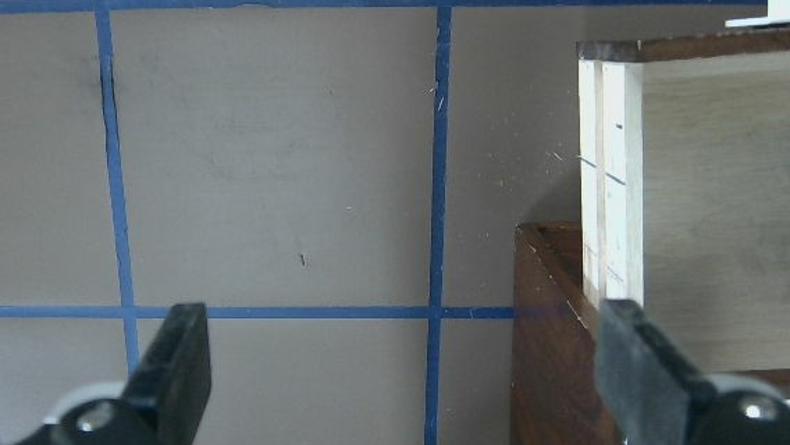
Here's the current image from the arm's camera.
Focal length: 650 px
how far forward along the tool axis is the drawer at (679, 209) relative to the finger tips
(Unit: meters) 0.19 m
Give me the side offset to the drawer at (679, 209), measured from the fingertips. (Unit: meters) Right: 0.16 m
